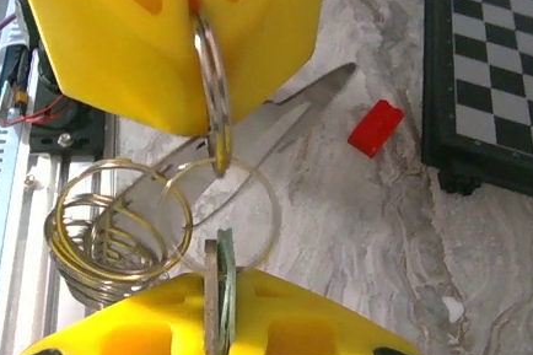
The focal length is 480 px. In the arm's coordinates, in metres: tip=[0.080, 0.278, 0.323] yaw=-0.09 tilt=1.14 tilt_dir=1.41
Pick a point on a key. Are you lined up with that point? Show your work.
Key: pixel (226, 292)
Where the gripper would land if lowered vertically: below the picture
Gap right in the picture ≈ -0.001 m
Gap up in the picture ≈ -0.006 m, ignoring height (the point only appears above the landing spot because of the viewpoint)
Picture right, in the arm's axes = (cos(yaw), sin(yaw)) = (cos(-0.09), sin(-0.09)) = (0.996, -0.090)
Picture up, in the arm's axes = (-sin(yaw), cos(yaw)) = (0.090, 0.996)
Move = gap right * picture right + gap up * picture up = -0.001 * (0.996, -0.090) + (-0.006) * (0.090, 0.996) = (-0.002, -0.006) m
Goal = tip + move = (0.080, 0.278) + (-0.002, -0.006) = (0.078, 0.272) m
Distance to move = sqrt((-0.002)^2 + (-0.006)^2) = 0.006 m
Lined up (within 0.02 m)? 0.006 < 0.02, so yes
